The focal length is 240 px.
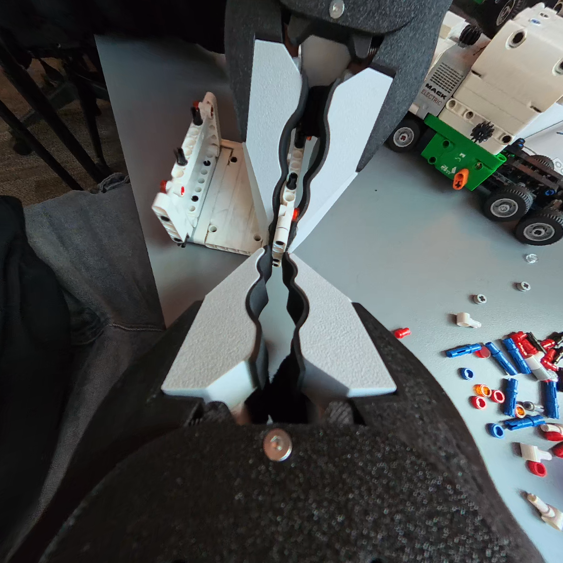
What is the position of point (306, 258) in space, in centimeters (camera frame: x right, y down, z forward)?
(1.9, -1.8, 18.1)

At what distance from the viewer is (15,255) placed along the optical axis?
240mm

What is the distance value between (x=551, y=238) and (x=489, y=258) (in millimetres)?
48

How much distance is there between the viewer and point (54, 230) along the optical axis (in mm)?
328

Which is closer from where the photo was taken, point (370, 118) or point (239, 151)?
point (370, 118)

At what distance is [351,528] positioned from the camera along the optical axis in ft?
0.129

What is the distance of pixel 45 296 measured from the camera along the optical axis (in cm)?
23.4

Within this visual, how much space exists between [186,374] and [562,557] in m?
0.225

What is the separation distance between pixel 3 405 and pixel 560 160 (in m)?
0.536

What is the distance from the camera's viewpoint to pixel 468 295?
0.184m

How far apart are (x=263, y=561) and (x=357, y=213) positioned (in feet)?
0.678

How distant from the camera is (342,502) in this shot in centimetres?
4.2

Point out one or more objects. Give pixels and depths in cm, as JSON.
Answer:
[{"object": "plain grey tabletop", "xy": [411, 243], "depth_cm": 19.7}, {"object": "part-built white-and-green toy truck", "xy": [475, 100], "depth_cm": 17.3}]

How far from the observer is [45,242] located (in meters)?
0.306

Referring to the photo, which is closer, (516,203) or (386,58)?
(386,58)

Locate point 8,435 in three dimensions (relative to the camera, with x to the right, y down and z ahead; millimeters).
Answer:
(-207, 117, 179)

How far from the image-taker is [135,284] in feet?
1.056

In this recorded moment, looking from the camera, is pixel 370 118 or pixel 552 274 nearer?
pixel 370 118
